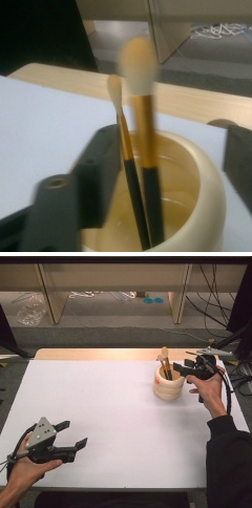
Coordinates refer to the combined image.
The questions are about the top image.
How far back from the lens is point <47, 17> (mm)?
1376 mm
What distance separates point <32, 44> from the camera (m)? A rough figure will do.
1.40 m
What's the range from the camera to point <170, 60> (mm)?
1892 mm
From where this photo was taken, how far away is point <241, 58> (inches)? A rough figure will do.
66 in
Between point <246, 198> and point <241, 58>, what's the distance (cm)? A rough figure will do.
190 cm
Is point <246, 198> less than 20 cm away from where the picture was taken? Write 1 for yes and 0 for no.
1
